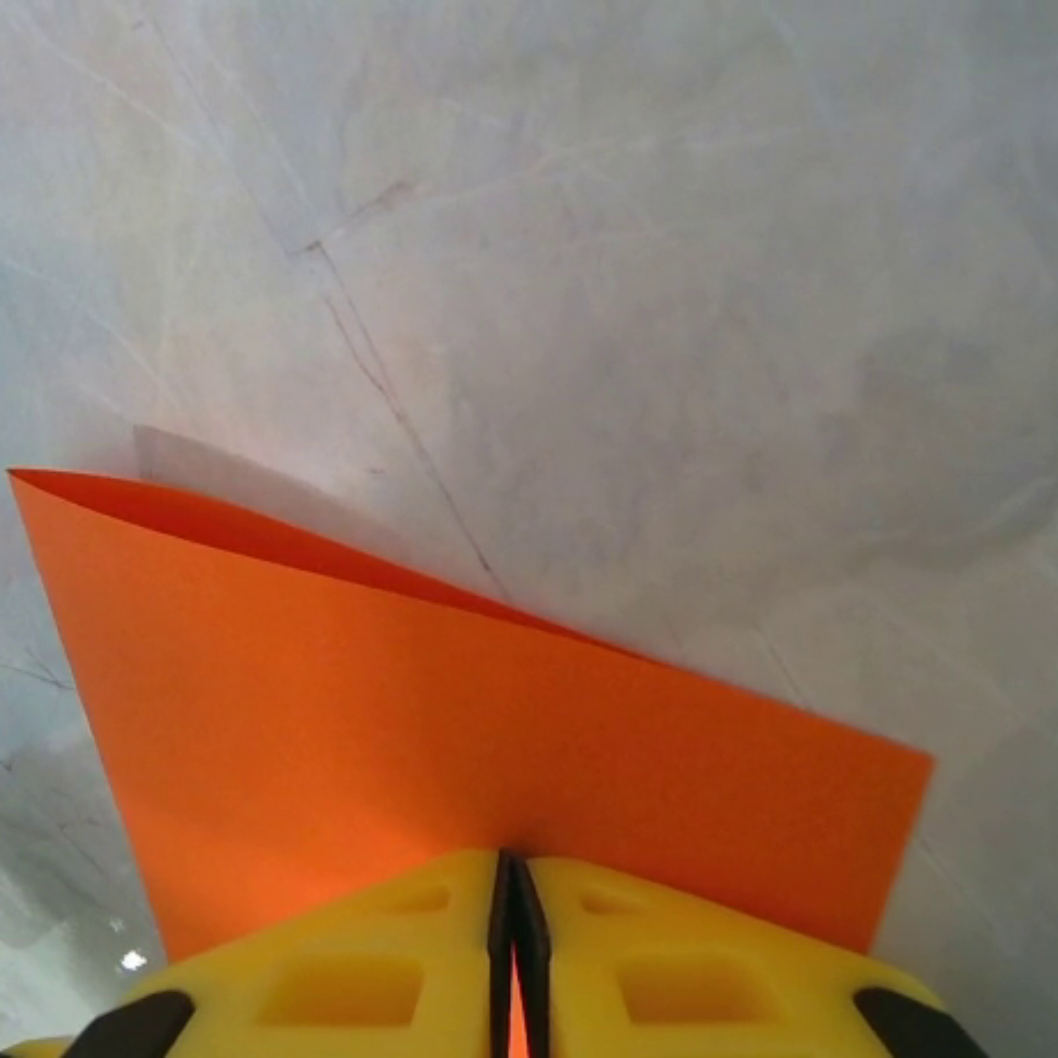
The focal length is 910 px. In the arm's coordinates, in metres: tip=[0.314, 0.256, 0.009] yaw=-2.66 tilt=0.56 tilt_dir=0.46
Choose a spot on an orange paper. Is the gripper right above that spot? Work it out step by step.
Orange paper: at (320, 718)
Spot straight below the gripper: (523, 893)
Error right in the image: about -0.024 m
Error up in the image: about 0.015 m
Image right, in the arm's axes = (cos(yaw), sin(yaw)) = (cos(-2.66), sin(-2.66)) = (-0.886, -0.463)
Image up, in the arm's axes = (-sin(yaw), cos(yaw)) = (0.463, -0.886)
Move = error right * image right + error up * image up = -0.024 * (-0.886, -0.463) + 0.015 * (0.463, -0.886) = (0.028, -0.002) m
Target = tip + move = (0.314, 0.256) + (0.028, -0.002) = (0.342, 0.254) m
Distance to move = sqrt(0.028^2 + (-0.002)^2) = 0.028 m
Lined up (within 0.02 m)? 0.028 >= 0.02, so no
